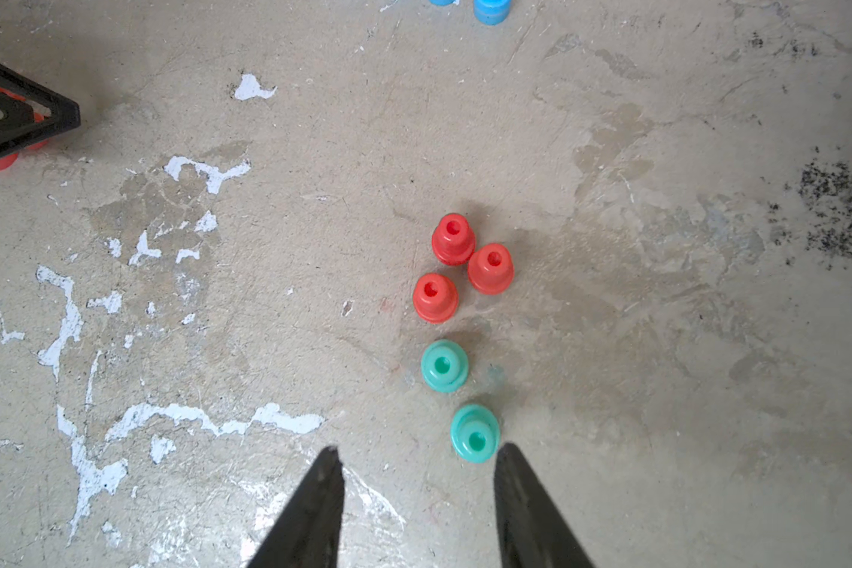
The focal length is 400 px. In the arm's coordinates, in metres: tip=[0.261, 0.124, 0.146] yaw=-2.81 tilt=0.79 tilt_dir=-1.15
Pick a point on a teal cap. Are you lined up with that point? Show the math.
Teal cap: at (475, 436)
Going straight down, the gripper lands at: (438, 421)
Offset right in the image: about 0.019 m
Offset up in the image: about -0.003 m
Image right, in the arm's axes = (cos(yaw), sin(yaw)) = (cos(-2.81), sin(-2.81)) = (-0.946, -0.326)
Image up, in the arm's axes = (-sin(yaw), cos(yaw)) = (0.326, -0.946)
Move = offset right * image right + offset up * image up = 0.019 * (-0.946, -0.326) + (-0.003) * (0.326, -0.946) = (-0.019, -0.003) m
Goal = tip + move = (0.261, 0.124) + (-0.019, -0.003) = (0.242, 0.121) m
Distance to move = sqrt((-0.019)^2 + (-0.003)^2) = 0.019 m
Lined up (within 0.02 m)? 0.019 < 0.02, so yes
